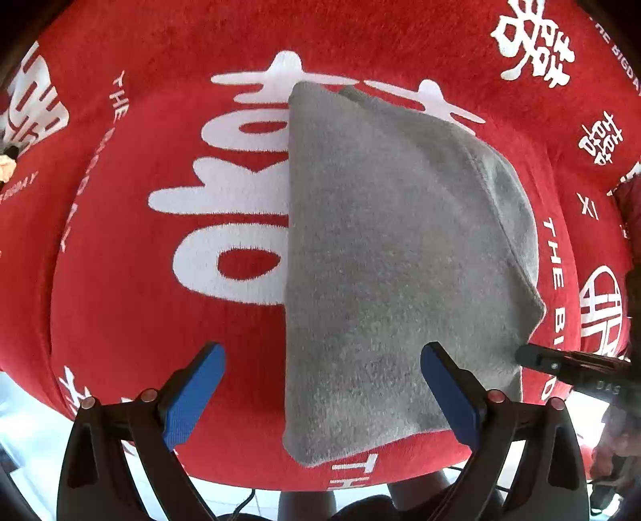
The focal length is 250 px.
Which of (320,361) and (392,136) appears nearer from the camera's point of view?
(320,361)

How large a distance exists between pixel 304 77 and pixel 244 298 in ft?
0.883

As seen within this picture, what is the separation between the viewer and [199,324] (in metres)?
0.162

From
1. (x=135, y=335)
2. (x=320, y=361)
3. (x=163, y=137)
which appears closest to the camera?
(x=320, y=361)

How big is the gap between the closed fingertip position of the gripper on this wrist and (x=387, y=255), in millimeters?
57

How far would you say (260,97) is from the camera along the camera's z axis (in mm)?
217

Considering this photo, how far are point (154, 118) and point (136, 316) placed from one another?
0.235 metres

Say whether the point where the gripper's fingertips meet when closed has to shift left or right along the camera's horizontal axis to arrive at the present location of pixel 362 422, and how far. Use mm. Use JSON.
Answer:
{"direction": "right", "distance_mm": 23}

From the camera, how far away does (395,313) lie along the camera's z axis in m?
0.127

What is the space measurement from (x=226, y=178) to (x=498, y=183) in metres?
0.235

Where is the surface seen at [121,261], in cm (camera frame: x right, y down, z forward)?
(-17.8, -1.0, 16.4)

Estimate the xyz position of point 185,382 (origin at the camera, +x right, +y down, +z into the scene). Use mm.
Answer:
(-50, 40, 73)

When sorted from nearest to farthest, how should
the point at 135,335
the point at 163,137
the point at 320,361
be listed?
the point at 320,361
the point at 135,335
the point at 163,137

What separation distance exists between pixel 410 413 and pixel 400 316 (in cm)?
6.5

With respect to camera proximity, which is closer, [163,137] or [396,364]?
[396,364]

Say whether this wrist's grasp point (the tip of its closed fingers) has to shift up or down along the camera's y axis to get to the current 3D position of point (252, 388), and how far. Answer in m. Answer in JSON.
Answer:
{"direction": "down", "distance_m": 0.050}

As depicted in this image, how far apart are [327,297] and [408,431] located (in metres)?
0.105

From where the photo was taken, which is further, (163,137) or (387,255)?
(163,137)

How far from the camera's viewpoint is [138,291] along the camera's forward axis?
16.1 cm

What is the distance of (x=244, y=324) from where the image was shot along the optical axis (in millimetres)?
166

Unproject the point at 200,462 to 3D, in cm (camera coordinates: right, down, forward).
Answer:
(-11.1, 17.2, 15.3)

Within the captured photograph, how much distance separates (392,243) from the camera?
13.2 centimetres

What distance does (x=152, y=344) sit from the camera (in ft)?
0.509

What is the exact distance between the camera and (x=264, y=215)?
0.599 feet

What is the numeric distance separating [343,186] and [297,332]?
0.293 feet

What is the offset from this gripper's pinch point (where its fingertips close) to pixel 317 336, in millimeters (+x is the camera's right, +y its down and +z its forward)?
(-2, -1, -4)

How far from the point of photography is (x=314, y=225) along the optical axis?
0.140 meters
